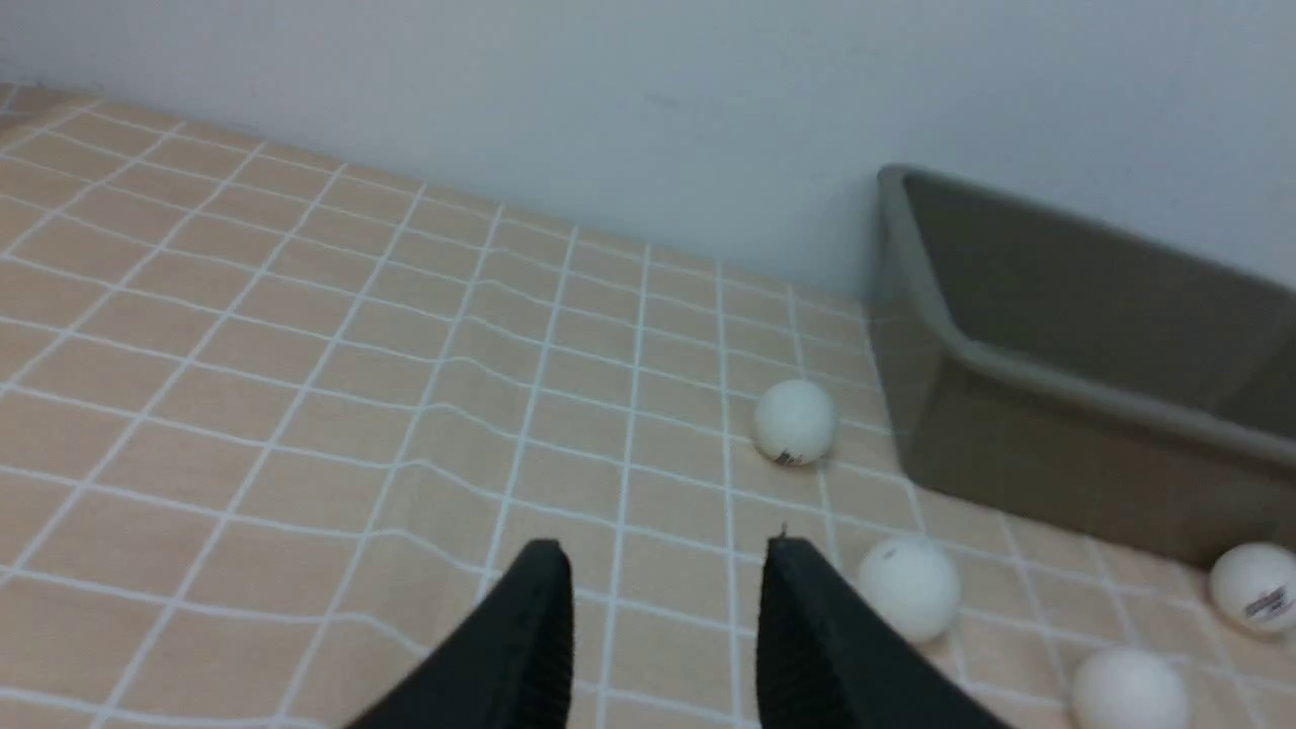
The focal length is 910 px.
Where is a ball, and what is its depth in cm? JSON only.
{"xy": [794, 408], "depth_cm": 42.4}
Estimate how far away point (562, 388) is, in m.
0.438
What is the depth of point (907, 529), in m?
0.430
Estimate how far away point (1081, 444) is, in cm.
41.7
